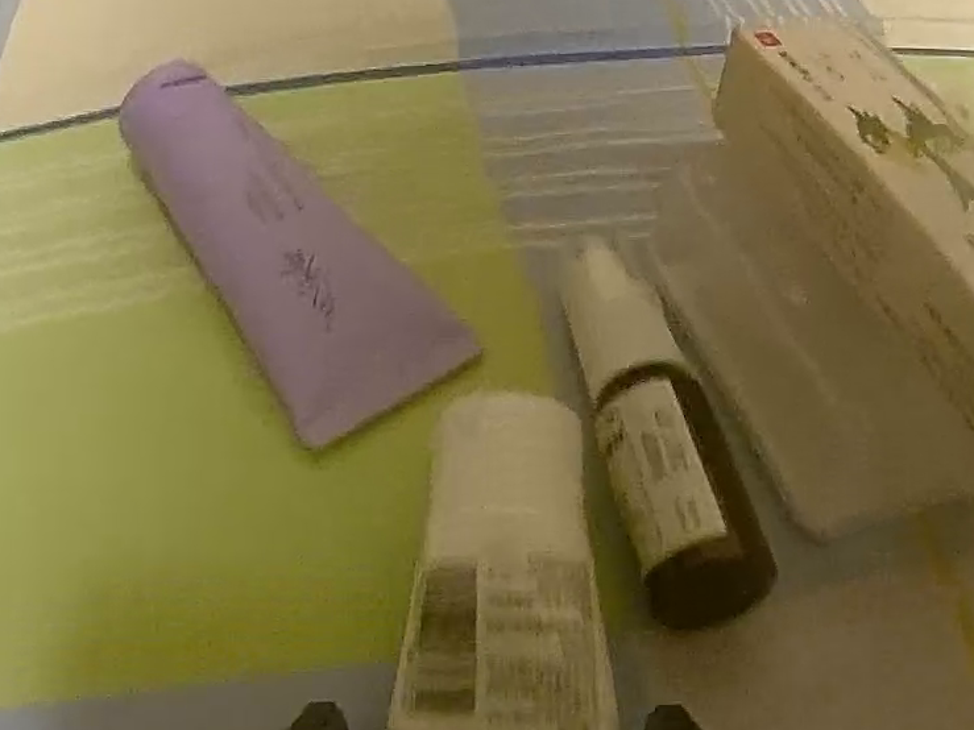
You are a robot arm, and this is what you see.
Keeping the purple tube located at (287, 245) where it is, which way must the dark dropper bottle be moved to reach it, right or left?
left
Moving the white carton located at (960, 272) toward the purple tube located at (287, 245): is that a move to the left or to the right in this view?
left
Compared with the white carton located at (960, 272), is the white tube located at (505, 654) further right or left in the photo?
left
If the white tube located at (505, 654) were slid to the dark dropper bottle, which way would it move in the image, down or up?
up
